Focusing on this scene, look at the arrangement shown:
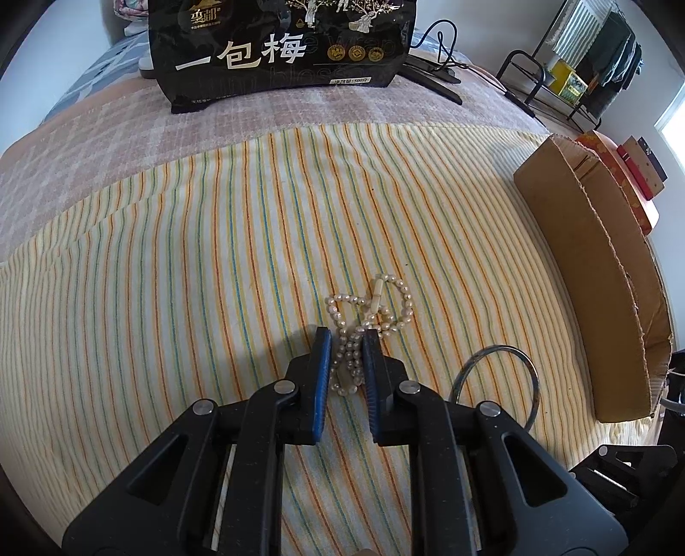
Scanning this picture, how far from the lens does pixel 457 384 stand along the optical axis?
0.120m

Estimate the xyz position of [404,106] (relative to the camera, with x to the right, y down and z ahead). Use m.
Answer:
(0.060, -0.163, 0.222)

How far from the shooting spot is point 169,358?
10.0 centimetres

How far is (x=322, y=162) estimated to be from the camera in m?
0.161

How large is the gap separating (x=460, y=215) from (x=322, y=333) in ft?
0.404

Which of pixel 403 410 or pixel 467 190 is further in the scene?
pixel 467 190

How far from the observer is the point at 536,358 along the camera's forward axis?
133 mm

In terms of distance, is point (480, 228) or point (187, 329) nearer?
point (187, 329)

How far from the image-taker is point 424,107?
229 millimetres

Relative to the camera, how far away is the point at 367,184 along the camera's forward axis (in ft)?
0.525

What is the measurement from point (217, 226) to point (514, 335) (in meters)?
0.187

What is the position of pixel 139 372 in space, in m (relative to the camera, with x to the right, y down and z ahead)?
(-0.099, 0.050, 0.093)

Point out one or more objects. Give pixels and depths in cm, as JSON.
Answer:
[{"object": "bed", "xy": [171, 256], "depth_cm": 11.9}]

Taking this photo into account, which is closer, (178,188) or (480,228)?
(178,188)

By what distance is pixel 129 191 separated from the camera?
0.129m

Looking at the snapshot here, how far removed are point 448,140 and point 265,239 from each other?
0.184 meters

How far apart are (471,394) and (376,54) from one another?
0.285 metres

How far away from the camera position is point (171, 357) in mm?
100
